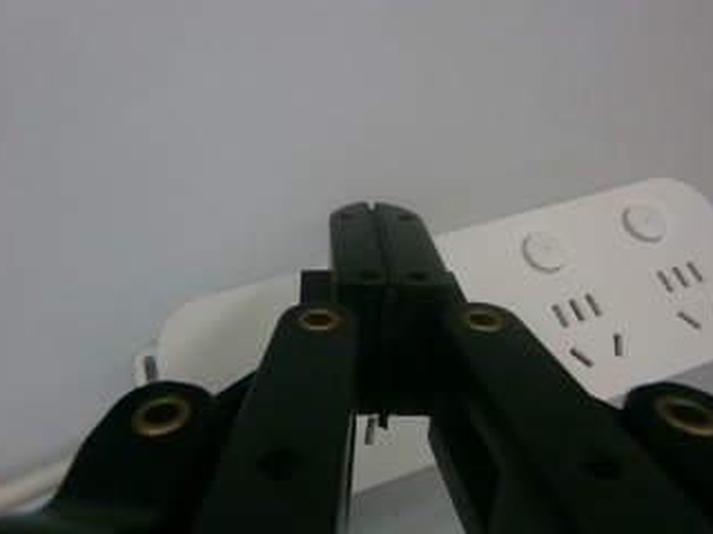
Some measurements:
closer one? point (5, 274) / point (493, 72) point (5, 274)
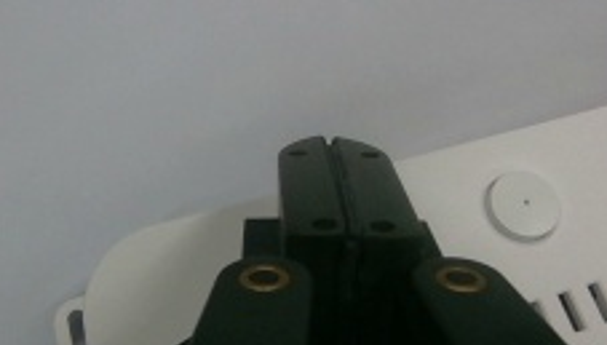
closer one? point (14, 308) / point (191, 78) point (14, 308)
